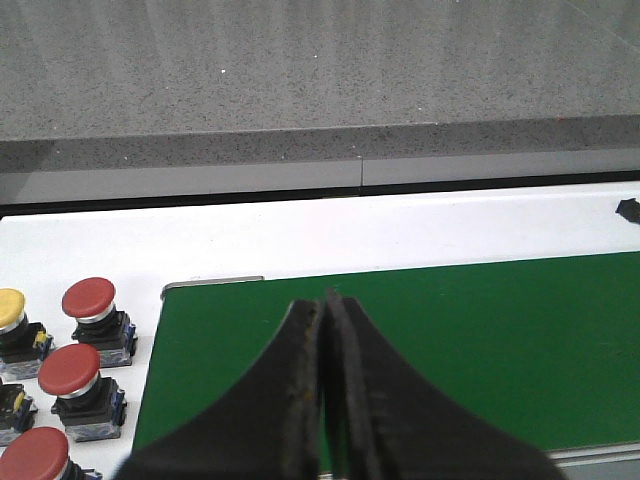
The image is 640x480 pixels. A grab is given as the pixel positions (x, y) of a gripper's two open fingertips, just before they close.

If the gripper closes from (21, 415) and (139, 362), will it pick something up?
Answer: Yes

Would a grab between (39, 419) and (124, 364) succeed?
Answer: Yes

